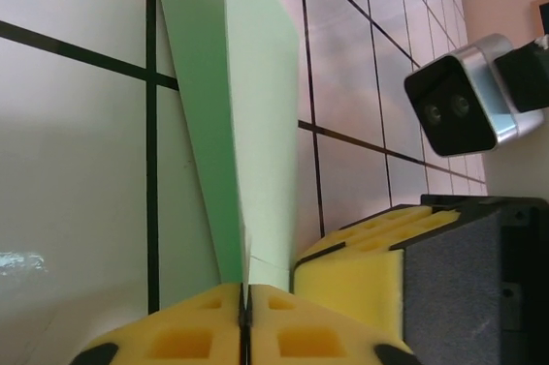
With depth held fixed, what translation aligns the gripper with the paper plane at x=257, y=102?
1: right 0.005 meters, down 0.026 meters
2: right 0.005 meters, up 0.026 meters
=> 2
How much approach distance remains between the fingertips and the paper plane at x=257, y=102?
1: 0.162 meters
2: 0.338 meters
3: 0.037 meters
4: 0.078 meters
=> 4
